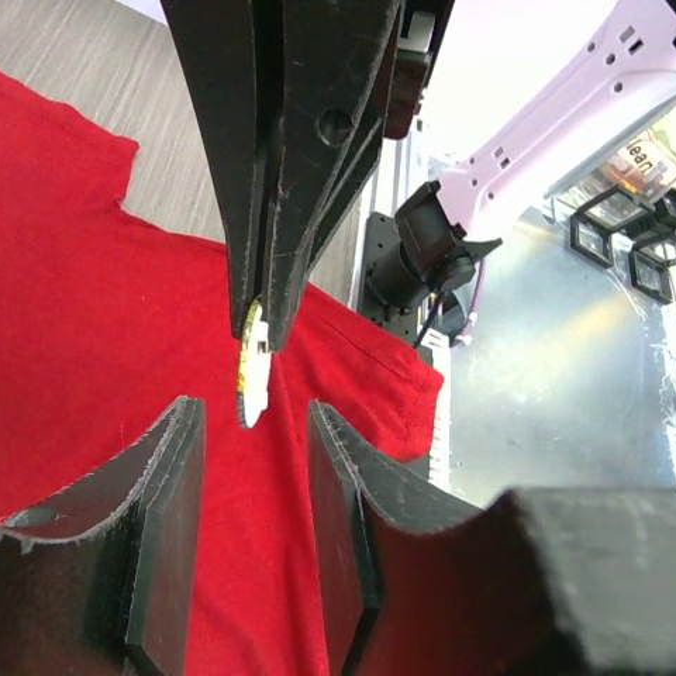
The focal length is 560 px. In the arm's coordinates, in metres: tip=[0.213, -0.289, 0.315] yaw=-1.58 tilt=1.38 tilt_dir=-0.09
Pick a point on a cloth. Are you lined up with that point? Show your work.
Cloth: pixel (9, 324)
Spot straight below the gripper: (112, 549)
Gap right in the picture ≈ -0.098 m
Gap up in the picture ≈ 0.162 m
Picture right, in the arm's axes = (cos(yaw), sin(yaw)) = (cos(-1.58), sin(-1.58)) = (-0.009, -1.000)
Picture up, in the arm's axes = (-sin(yaw), cos(yaw)) = (1.000, -0.009)
Move = gap right × picture right + gap up × picture up = -0.098 × (-0.009, -1.000) + 0.162 × (1.000, -0.009) = (0.163, 0.097) m
Goal = tip + move = (0.213, -0.289) + (0.163, 0.097) = (0.376, -0.192) m
Distance to move = √(0.163² + 0.097²) = 0.190 m
Lined up (within 0.02 m)? 0.190 ≥ 0.02, so no
